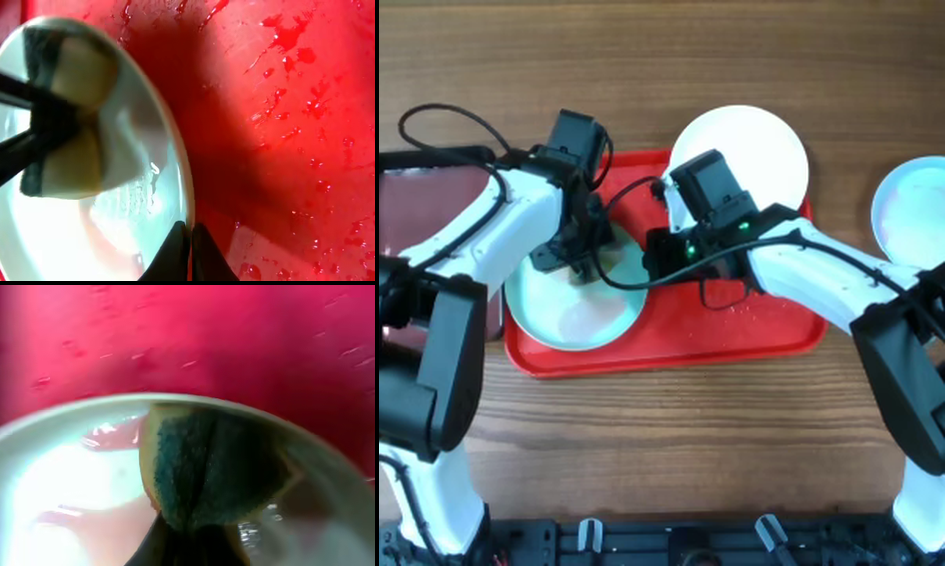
The distance between the lens and the sponge at 73,165 is 13 cm.
The real-world distance between the sponge at 73,165 and point 262,47 is approximately 10 cm.
The camera is separated from point 359,138 by 8 cm.
Between point 24,233 and point 125,33, the distance is 15 cm.
When point 96,55 and point 24,233 are compared by distance to the camera, the closer is point 96,55.
The distance from the camera to point 341,143 is 8 cm.
In this image, the depth of point 125,33 is roughly 13 cm.
